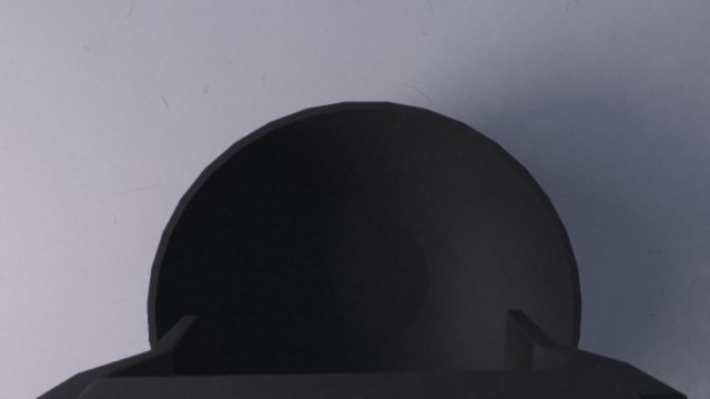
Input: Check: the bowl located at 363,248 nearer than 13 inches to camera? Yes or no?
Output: Yes
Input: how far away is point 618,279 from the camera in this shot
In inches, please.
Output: 9.2 inches
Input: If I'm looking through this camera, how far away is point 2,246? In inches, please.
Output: 9.0 inches
